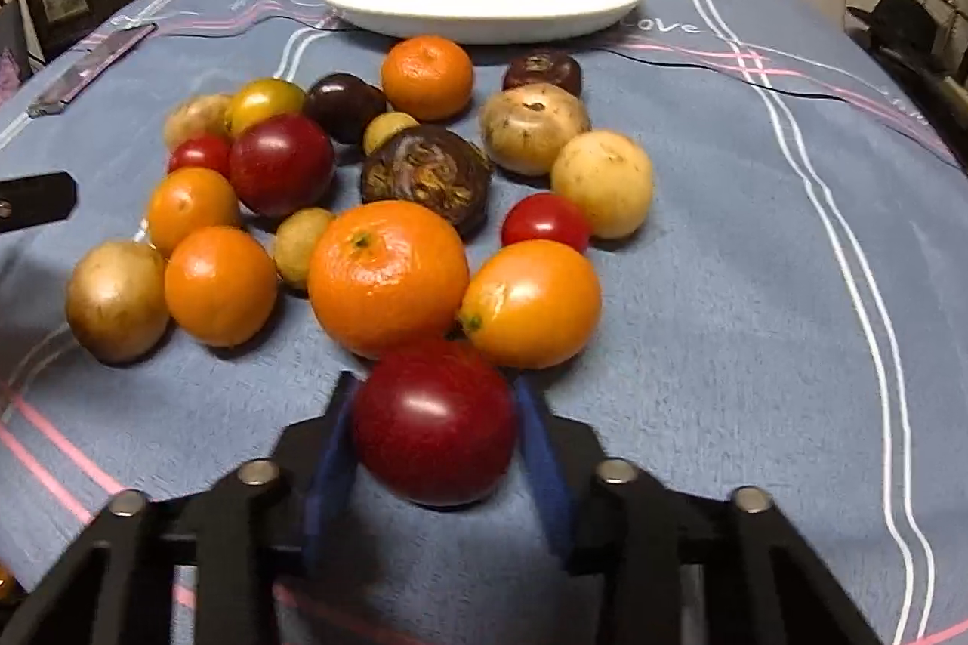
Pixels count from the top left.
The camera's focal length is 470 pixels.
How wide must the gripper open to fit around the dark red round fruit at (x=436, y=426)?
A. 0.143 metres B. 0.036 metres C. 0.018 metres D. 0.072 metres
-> B. 0.036 metres
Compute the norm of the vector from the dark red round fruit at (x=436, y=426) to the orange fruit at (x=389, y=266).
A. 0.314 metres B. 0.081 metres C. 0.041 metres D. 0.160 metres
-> C. 0.041 metres
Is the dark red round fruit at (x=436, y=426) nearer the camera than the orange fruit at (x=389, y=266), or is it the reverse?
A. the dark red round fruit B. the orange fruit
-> A. the dark red round fruit
